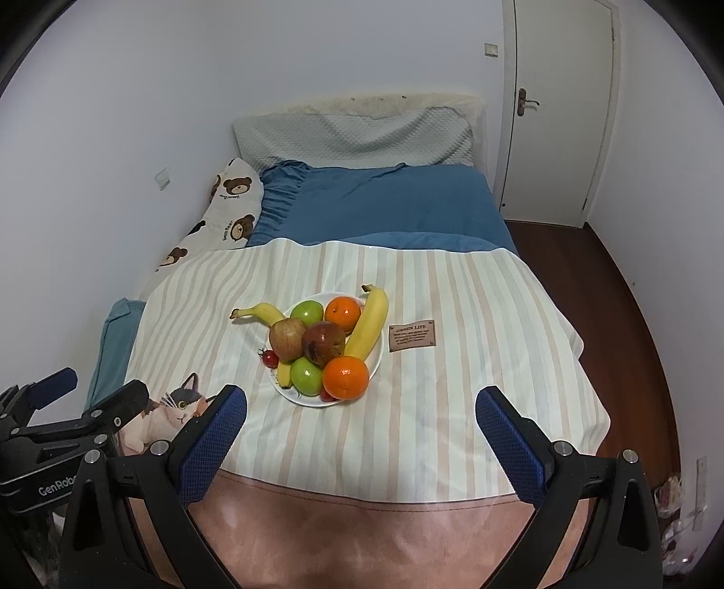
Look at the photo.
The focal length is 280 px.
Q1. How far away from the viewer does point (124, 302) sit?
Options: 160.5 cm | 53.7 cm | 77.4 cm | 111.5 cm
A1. 77.4 cm

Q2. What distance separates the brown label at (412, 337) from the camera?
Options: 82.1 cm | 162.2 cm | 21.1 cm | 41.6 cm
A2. 41.6 cm

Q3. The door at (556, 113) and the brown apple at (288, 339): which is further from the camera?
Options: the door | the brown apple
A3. the door

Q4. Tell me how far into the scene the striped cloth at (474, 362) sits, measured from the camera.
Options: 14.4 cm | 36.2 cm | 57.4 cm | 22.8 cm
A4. 36.2 cm

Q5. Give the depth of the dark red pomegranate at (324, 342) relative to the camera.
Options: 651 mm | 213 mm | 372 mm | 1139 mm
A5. 372 mm

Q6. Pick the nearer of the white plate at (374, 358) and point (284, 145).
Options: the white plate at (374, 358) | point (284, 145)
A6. the white plate at (374, 358)

